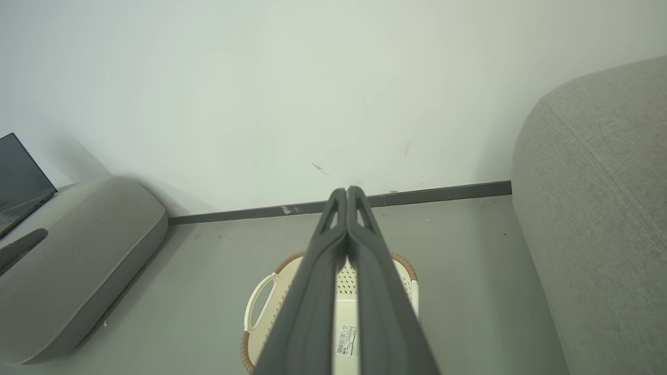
> How far away from the viewer does the spot at [336, 33] sit (meters)?
Roughly 0.491 meters
> the spot at [480, 303] vs the spot at [184, 350], which is further away
The spot at [184, 350]
> Judging by depth only, is the spot at [166, 195] nearer to the viewer than the spot at [60, 51]? (yes/no)
No
